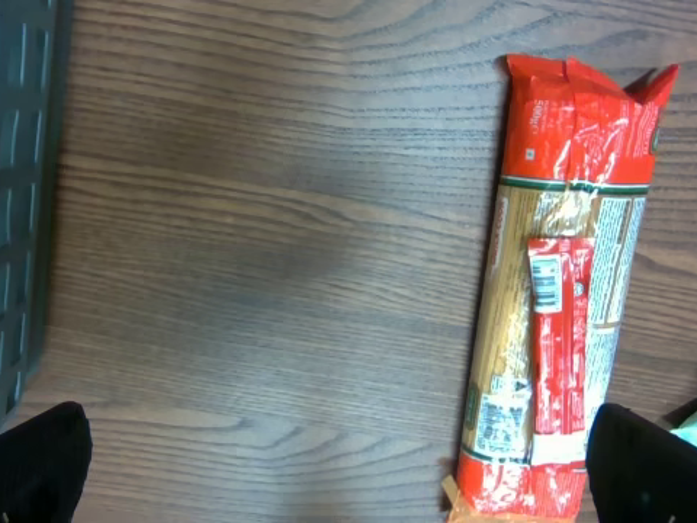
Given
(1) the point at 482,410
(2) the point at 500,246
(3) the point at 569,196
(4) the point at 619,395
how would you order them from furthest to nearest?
1. (4) the point at 619,395
2. (1) the point at 482,410
3. (2) the point at 500,246
4. (3) the point at 569,196

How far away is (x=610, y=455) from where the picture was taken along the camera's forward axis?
0.082 metres

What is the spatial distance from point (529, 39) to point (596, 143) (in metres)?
0.071

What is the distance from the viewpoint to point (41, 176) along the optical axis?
0.847 ft

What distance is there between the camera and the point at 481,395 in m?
0.305

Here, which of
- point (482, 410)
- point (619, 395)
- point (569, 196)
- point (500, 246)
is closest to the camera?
point (569, 196)

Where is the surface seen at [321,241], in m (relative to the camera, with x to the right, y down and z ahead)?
(-0.017, -0.012, 0.294)

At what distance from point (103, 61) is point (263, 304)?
16.9cm

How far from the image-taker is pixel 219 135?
275 mm

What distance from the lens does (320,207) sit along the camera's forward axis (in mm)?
288

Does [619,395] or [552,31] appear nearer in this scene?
[552,31]

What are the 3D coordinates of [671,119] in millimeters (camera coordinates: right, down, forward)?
(191, -84, 283)

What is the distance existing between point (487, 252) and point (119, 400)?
0.267 m

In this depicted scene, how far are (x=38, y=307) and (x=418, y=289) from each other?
241mm

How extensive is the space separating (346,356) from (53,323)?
0.195 m

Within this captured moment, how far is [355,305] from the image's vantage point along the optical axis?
1.007 feet

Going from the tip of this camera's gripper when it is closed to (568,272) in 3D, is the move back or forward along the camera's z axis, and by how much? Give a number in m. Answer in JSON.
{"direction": "forward", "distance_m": 0.166}

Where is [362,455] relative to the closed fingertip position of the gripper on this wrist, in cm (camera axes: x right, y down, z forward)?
(1.4, 10.5, 24.3)

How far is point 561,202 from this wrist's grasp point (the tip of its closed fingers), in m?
0.212

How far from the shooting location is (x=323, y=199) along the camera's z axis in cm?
28.7

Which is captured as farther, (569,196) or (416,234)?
(416,234)

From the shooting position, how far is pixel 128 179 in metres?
0.279

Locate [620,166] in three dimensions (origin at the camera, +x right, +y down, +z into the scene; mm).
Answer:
(144, -50, 253)

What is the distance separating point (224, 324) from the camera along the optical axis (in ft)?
1.007

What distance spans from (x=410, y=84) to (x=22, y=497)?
0.257 metres

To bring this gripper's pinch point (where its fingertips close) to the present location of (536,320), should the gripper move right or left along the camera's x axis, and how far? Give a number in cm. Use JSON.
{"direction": "right", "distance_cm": 11.1}

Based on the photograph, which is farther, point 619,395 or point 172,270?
point 619,395
